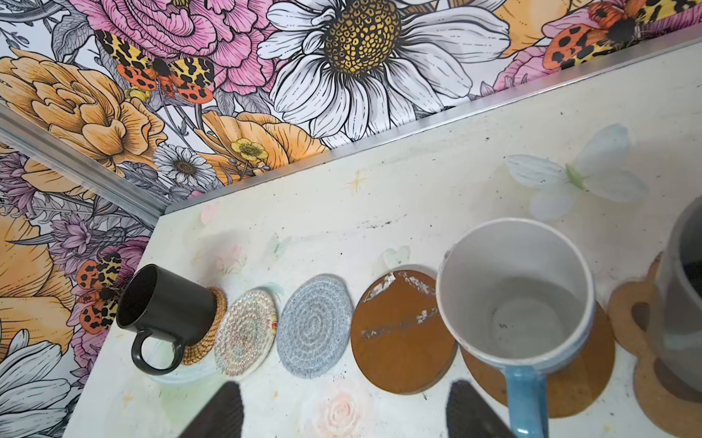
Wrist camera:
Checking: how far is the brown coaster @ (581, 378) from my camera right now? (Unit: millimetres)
240
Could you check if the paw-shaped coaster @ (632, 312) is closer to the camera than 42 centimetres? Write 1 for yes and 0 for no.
1
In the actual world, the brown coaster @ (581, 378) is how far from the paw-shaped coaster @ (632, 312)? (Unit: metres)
0.060
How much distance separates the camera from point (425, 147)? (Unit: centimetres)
43.2
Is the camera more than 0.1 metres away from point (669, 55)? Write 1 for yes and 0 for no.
1
